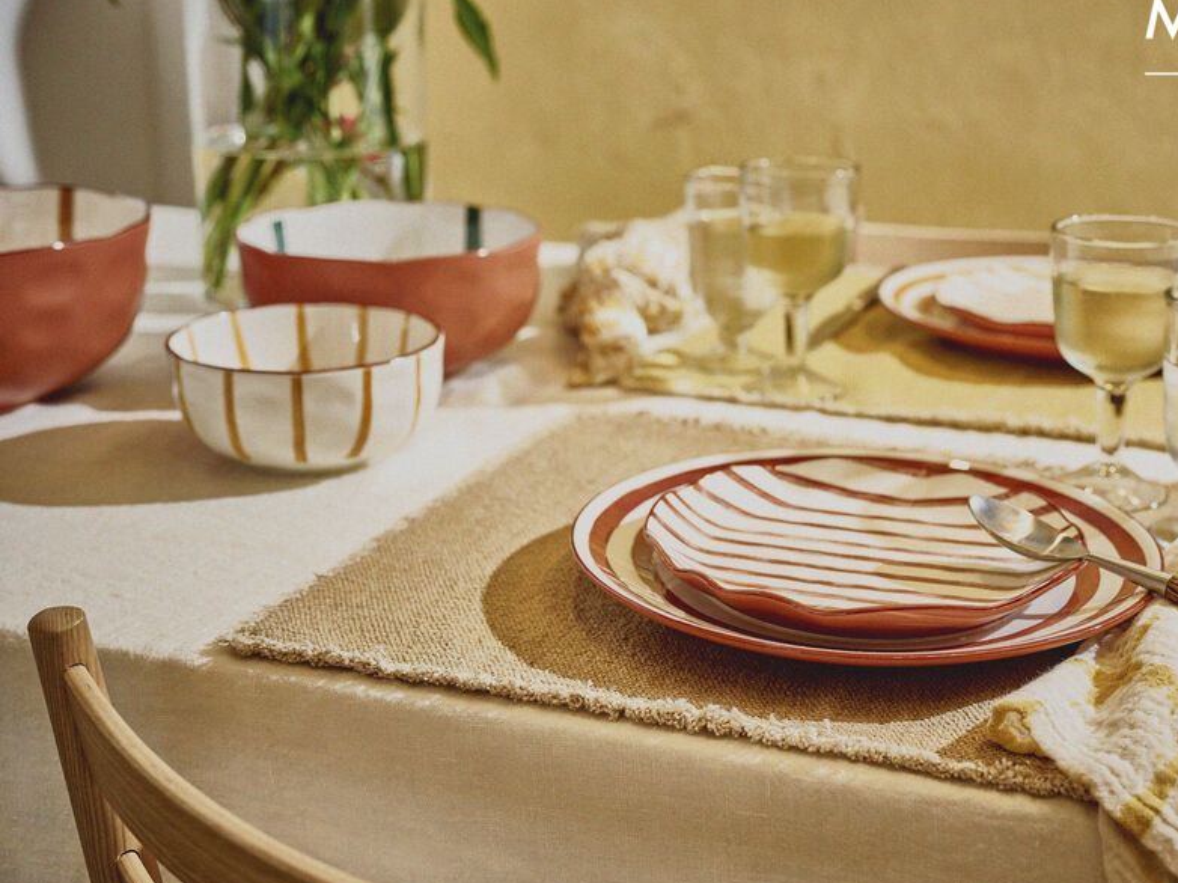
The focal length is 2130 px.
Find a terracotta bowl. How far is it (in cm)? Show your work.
Position in the image: (402, 264)
Endpoints: (237, 243), (535, 282)
Size in pixels = √((535 − 237)² + (282 − 243)²) = 301 px
Actual size ≈ 19.9 cm
Distance = focal length × actual size ÷ size in pixels = 2130 × 19.9 ÷ 301 = 140.8 cm
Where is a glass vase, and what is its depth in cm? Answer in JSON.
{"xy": [302, 97], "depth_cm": 151.4}
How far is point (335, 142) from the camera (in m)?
1.544
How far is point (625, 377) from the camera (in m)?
1.420
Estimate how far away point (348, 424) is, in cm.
119.5
